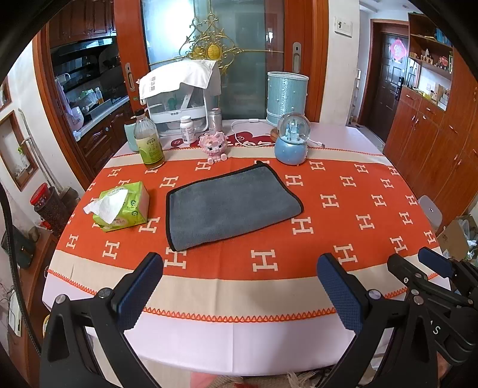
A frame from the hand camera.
- Taking the towel at (230, 206) as the fixed target, in which direction, right or left, must the green tissue pack travel within the frame?
= right
- Toward which side of the image, left or right, must the green label move to be horizontally centred?
= right
- To place the pale blue cylinder at the green label, which direction across the image would it travel, left or right?
= left
- Which horizontal direction does the green tissue pack take toward the blue snow globe in this image, right or left?
= right
- What should the robot do to move the small pink toy pig at (214, 146) to where the blue snow globe at (291, 140) is? Give the distances along the camera's left/right, up/down and forward/back. Measure in millimetres.
= right 222, up 13, back 28
